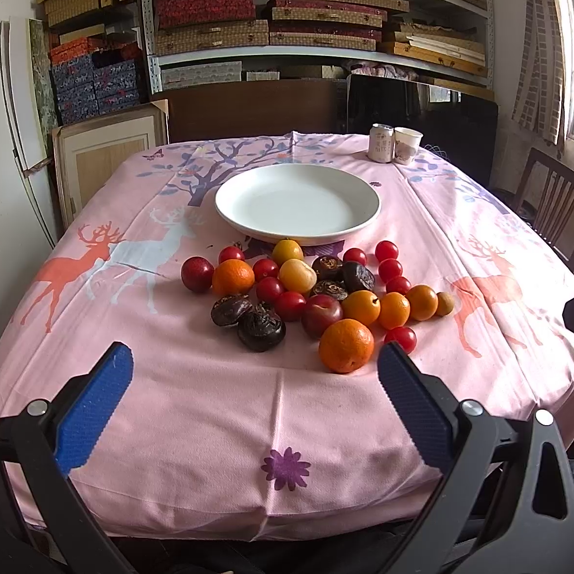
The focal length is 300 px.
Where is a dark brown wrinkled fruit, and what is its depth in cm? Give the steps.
Position in the image: (227, 311)
Edges: (215, 323), (244, 295)
Size in the image = √((244 - 215)² + (323 - 295)²) = 40 px
Real size ≈ 4.0 cm
Distance = focal length · real size / size in the image = 300 · 4.0 / 40 = 30.0 cm
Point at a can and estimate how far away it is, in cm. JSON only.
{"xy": [381, 135], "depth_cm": 63.6}
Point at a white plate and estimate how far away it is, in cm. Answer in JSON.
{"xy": [311, 204], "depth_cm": 48.9}
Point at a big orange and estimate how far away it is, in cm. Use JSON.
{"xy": [346, 344], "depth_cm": 22.7}
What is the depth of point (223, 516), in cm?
14.9
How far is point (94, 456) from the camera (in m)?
0.18
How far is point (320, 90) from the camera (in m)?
1.25
